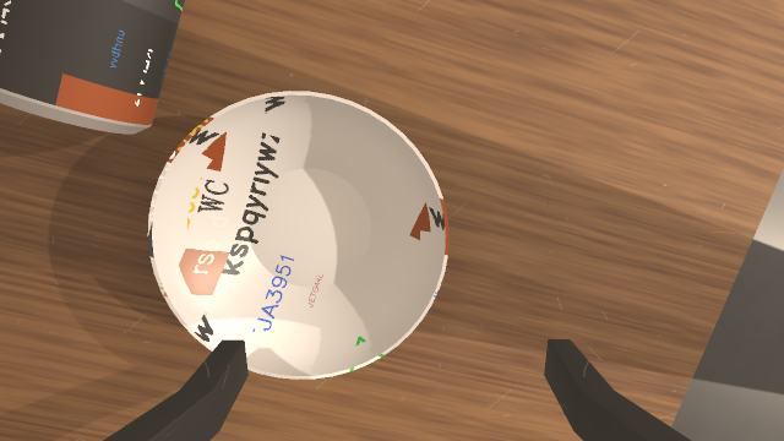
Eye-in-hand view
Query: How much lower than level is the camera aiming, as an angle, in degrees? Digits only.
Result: 78
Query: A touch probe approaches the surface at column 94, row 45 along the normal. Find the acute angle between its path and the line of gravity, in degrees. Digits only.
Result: 38
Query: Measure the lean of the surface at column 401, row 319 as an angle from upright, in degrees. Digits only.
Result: 37
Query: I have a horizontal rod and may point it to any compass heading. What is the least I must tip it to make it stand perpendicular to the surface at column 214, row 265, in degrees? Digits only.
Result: 51
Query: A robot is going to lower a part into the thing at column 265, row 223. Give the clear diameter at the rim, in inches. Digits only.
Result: 4.3
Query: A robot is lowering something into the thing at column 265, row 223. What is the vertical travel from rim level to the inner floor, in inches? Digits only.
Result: 1.1
